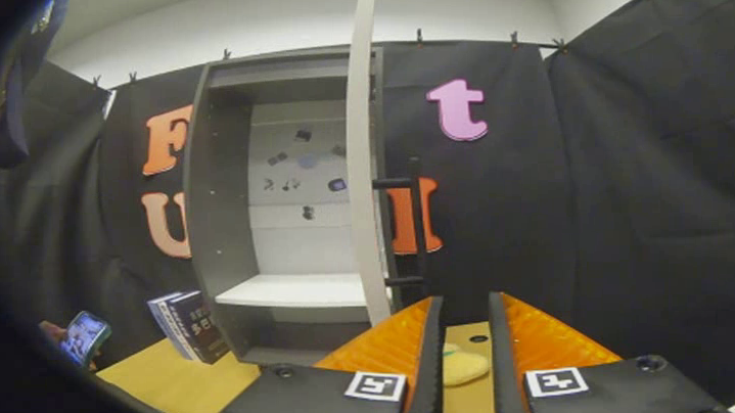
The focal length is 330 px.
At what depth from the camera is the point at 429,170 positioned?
1.135 metres

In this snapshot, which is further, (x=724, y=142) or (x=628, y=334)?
(x=628, y=334)

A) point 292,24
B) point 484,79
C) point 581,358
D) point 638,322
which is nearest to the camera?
point 581,358

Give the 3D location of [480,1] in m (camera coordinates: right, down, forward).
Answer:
(0.698, -1.684, 1.868)

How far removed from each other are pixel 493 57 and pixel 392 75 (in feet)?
1.358

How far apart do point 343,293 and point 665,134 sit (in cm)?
102.8

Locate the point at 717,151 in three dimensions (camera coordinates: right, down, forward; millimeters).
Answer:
(885, -152, 498)

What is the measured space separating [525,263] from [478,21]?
73.15 inches

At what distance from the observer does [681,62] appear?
548 mm

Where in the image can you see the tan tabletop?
(180,382)

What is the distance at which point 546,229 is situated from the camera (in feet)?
3.544

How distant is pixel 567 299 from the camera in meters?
1.064

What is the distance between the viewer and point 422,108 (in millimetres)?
1144

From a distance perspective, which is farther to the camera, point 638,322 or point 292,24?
point 292,24

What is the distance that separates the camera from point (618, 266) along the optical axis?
2.898ft

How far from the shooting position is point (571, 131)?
3.450 ft

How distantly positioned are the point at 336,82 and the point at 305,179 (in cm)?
35.2

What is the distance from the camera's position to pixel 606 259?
36.65 inches
